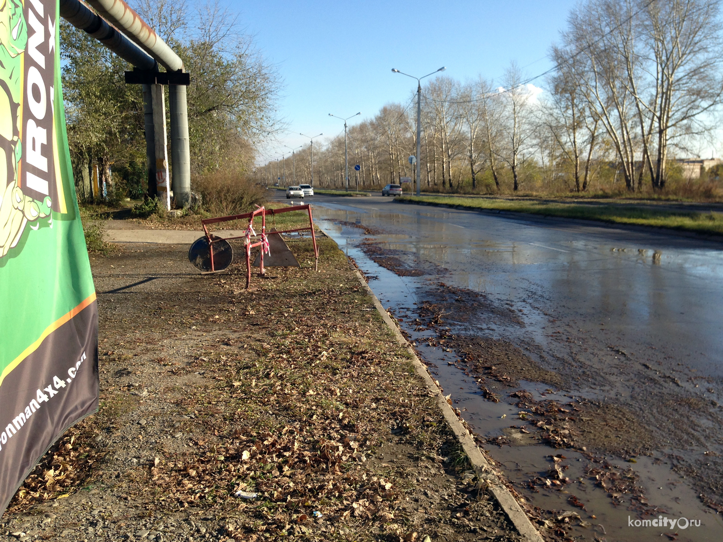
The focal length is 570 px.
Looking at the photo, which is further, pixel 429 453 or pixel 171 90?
pixel 171 90

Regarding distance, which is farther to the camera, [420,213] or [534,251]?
[420,213]

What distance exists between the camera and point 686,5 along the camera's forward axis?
3722cm

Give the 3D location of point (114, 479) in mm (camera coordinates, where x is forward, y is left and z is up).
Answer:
(3230, 1399, -1182)

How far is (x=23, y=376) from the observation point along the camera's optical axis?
255 cm

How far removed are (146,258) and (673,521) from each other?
11.3 m

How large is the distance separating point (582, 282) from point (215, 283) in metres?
6.15

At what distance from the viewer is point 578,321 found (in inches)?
282

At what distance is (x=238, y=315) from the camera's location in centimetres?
721

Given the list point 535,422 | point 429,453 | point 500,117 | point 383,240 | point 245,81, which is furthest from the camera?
point 500,117

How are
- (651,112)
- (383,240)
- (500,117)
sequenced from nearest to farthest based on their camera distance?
(383,240) → (651,112) → (500,117)

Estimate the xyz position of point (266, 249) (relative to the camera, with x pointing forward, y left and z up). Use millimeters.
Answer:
(9961, 1670, 376)

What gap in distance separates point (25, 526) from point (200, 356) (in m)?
2.76

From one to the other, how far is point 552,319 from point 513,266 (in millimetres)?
4362

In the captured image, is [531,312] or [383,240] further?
[383,240]

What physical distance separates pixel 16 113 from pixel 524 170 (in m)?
70.4

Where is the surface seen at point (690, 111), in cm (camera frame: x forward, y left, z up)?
(3856, -2228, 1082)

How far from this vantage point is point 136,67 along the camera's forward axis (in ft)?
64.2

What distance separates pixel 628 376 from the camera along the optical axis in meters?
5.16

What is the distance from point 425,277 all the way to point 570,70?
43.1 m

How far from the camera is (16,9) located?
2.53 meters

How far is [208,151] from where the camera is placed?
25766 millimetres

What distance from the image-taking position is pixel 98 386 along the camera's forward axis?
3.34 metres
